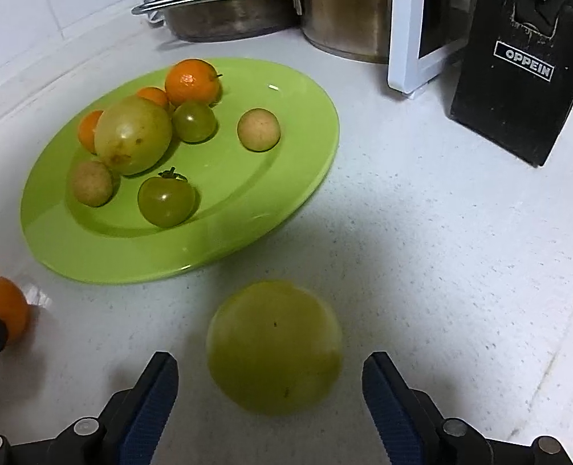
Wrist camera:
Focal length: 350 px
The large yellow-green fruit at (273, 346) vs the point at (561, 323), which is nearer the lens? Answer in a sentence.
In this photo, of the large yellow-green fruit at (273, 346) and the point at (561, 323), the one closer to the camera is the large yellow-green fruit at (273, 346).
